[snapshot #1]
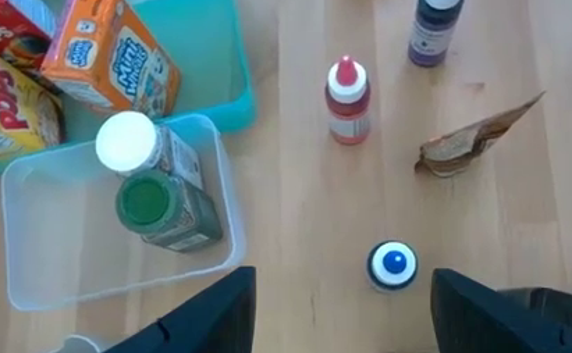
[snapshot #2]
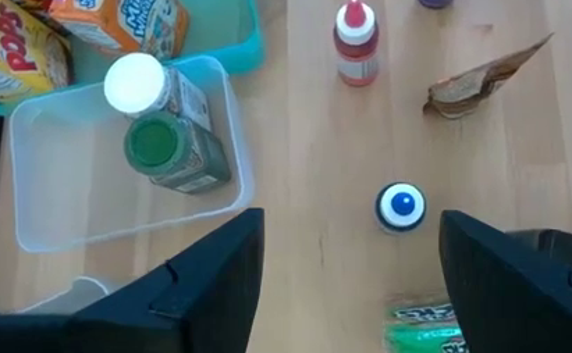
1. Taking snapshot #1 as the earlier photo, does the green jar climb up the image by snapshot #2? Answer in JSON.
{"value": "yes"}
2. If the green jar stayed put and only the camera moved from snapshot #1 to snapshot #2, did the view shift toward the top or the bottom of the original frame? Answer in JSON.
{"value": "the bottom"}
